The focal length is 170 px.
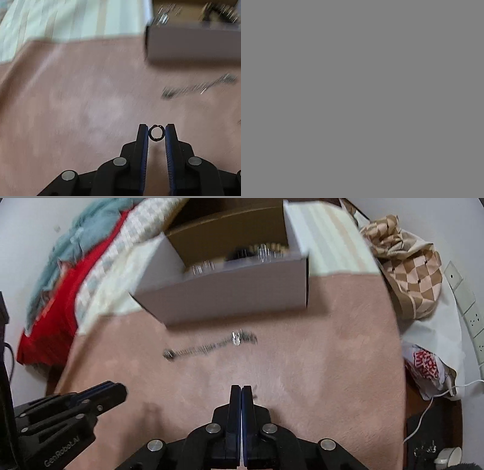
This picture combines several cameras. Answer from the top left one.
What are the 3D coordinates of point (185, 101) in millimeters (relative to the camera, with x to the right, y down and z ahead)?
(74, 5, 185)

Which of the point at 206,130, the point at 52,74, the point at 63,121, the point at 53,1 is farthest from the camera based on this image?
the point at 53,1

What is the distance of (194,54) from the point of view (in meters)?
0.187

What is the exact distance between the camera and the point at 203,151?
0.164 m

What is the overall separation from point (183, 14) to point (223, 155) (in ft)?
0.699

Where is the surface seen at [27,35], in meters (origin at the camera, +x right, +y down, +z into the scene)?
(-0.163, -0.097, 0.239)

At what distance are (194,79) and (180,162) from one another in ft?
0.475

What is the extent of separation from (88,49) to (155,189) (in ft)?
0.628

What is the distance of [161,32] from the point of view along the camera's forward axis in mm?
149

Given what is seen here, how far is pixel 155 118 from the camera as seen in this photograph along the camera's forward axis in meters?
0.183

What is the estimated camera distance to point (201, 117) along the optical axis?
0.177m

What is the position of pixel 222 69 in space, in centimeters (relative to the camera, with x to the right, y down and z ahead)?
(13.5, -3.7, 19.2)

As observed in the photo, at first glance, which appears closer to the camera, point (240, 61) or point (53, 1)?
point (240, 61)

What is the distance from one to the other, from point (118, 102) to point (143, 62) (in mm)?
60

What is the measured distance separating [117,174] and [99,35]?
0.200 metres

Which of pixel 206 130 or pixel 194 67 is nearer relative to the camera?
pixel 206 130

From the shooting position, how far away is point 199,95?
0.185 meters

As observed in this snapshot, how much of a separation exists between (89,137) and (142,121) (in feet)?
0.203

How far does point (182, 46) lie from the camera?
6.72 inches

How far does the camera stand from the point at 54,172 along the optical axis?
0.173 metres

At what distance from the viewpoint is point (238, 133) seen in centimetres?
16.4

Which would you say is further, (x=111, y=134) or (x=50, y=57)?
(x=50, y=57)

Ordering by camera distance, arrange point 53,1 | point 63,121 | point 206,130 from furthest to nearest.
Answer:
1. point 53,1
2. point 63,121
3. point 206,130
